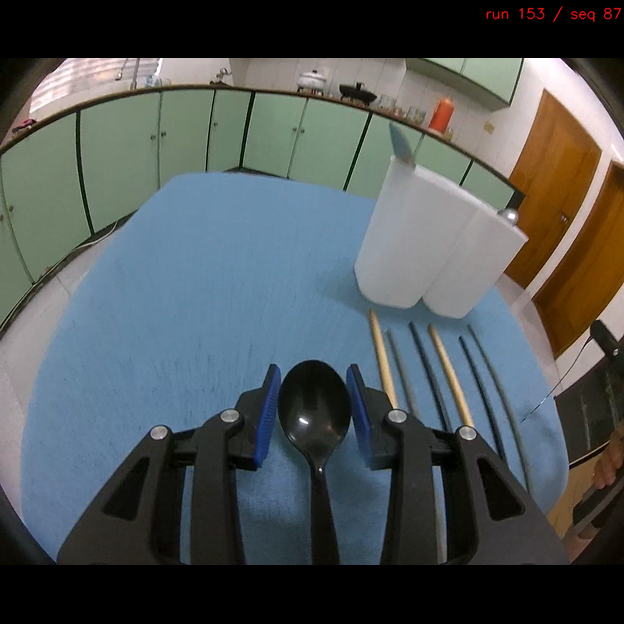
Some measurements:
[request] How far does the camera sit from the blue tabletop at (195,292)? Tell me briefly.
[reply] It's about 0.170 m away.
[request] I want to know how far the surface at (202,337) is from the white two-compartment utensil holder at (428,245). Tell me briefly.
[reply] approx 0.176 m
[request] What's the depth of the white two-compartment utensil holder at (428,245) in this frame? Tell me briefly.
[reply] 0.163 m, roughly.
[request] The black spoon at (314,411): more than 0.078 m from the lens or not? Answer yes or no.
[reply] Yes
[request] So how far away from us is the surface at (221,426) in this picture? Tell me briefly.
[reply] The surface at (221,426) sits about 0.070 m away.
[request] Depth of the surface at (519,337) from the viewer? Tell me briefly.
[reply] That's 0.254 m.
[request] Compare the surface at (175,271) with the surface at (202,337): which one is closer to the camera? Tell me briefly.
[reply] Looks like the surface at (202,337).
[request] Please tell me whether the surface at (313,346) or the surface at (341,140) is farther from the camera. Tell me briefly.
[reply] The surface at (341,140) is further.
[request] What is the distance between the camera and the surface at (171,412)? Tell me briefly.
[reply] 0.111 m from the camera.
